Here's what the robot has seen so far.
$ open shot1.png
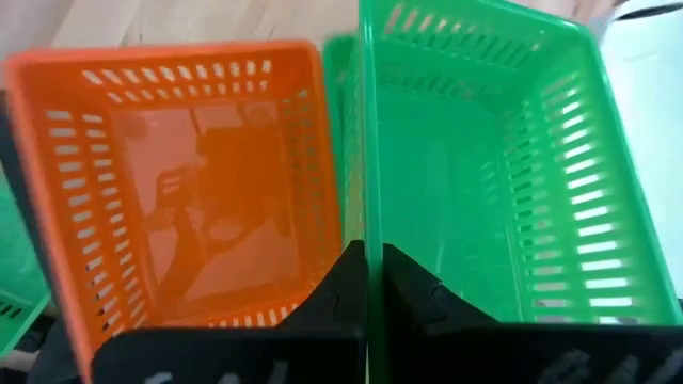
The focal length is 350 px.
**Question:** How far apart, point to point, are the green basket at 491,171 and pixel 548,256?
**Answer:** 5.6 cm

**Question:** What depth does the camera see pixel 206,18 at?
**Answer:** 31.4 cm

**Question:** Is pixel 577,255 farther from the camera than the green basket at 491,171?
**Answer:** no

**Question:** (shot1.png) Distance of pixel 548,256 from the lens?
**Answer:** 18.0 cm

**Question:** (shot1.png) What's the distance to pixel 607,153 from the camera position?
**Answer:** 15.4 cm

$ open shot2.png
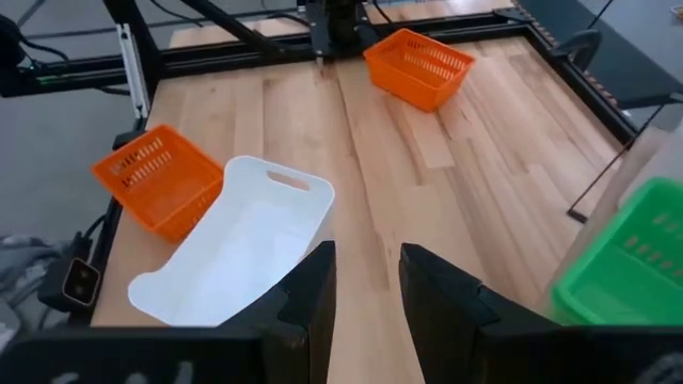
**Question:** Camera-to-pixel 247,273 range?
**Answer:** 40.5 cm

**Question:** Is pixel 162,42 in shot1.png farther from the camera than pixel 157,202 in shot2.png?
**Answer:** no

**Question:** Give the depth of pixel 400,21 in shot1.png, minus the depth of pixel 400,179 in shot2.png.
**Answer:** -32.3 cm

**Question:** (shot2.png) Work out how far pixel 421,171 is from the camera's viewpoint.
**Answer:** 49.1 cm

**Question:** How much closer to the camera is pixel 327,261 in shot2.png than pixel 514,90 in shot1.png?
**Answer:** 11.2 cm

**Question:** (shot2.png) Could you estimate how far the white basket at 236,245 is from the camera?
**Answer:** 42.8 cm

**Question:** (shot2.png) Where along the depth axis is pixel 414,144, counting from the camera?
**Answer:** 52.3 cm

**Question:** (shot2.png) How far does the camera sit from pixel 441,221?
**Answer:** 44.1 cm

